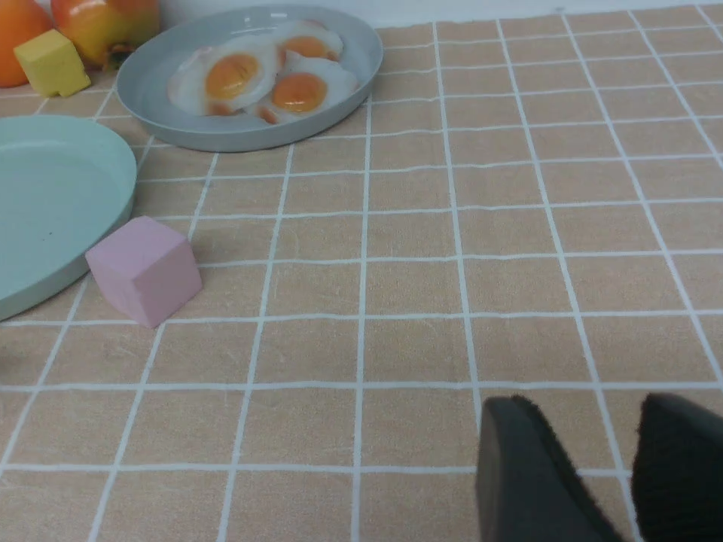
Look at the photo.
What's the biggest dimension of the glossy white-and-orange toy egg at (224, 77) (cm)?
8.8 centimeters
